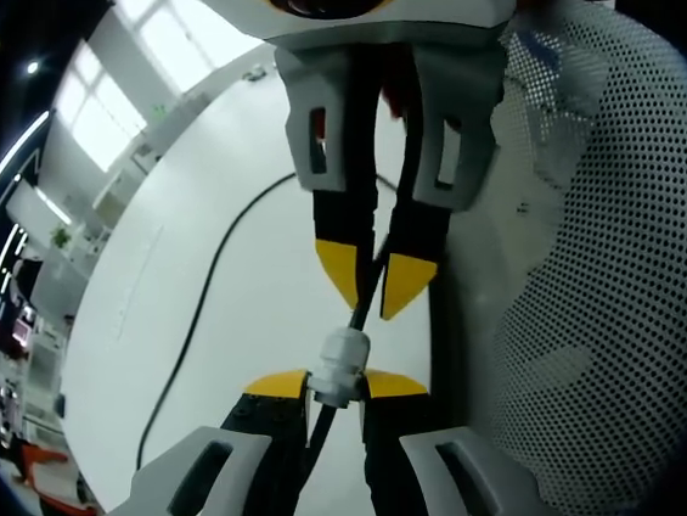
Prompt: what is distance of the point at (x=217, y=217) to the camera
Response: About 43.1cm from the camera.

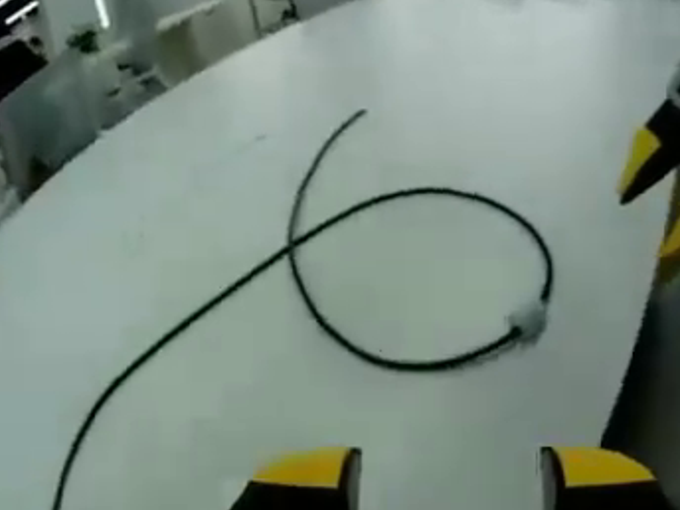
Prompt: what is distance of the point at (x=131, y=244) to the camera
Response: About 53.8cm from the camera.

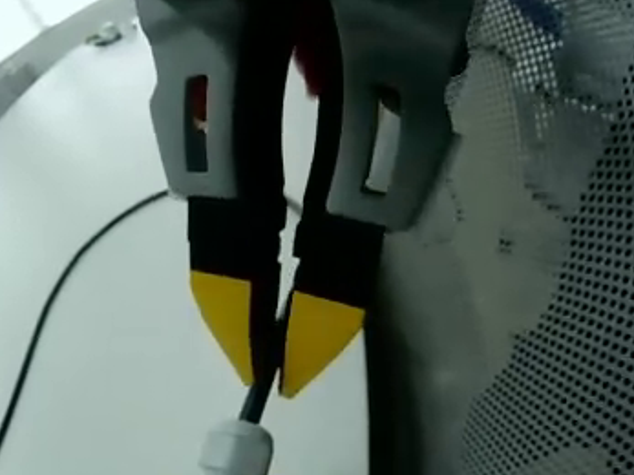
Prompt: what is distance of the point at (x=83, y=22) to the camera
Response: About 198.2cm from the camera.

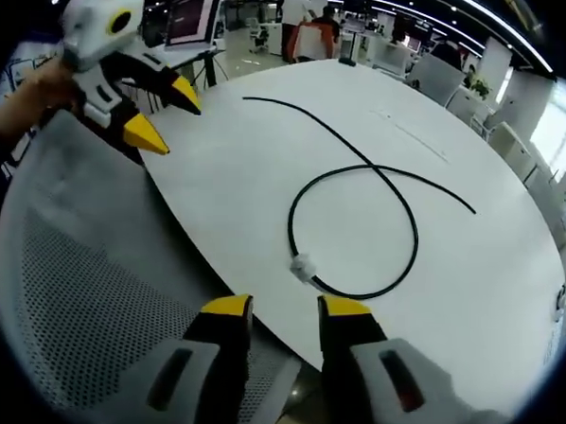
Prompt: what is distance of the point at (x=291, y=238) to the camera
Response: About 26.9cm from the camera.

